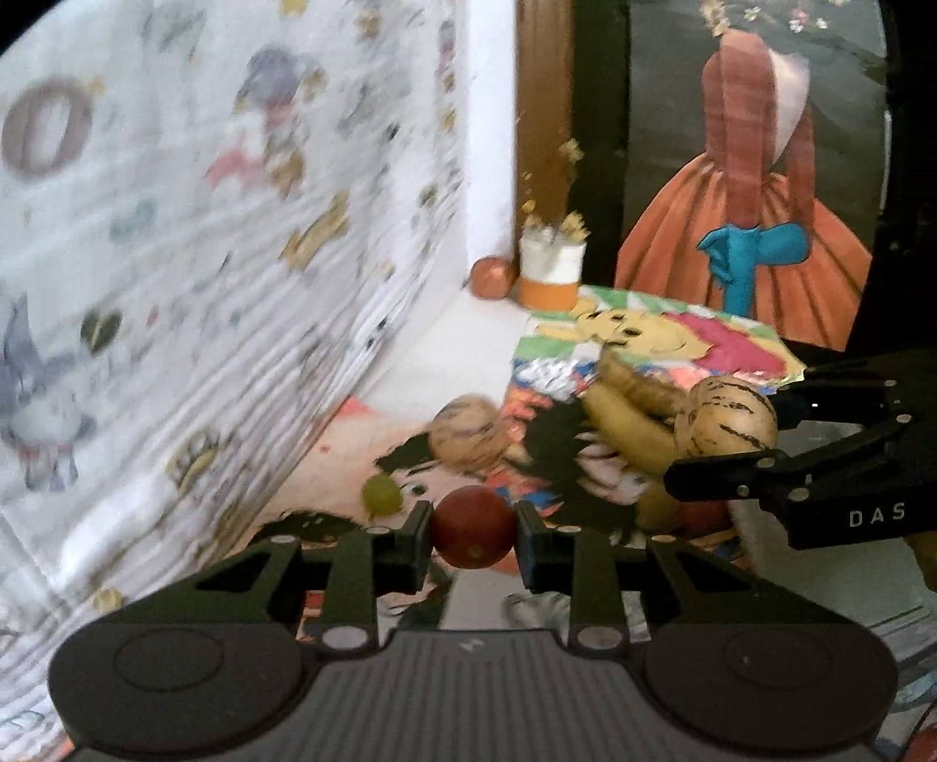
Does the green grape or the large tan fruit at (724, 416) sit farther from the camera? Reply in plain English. Comparing the large tan fruit at (724, 416) and the green grape, the more distant object is the green grape.
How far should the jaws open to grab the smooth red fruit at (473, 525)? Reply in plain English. The breadth of the smooth red fruit at (473, 525) is about 1.0 inches.
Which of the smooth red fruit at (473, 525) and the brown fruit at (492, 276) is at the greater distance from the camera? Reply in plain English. Looking at the smooth red fruit at (473, 525) and the brown fruit at (492, 276), the one further back is the brown fruit.
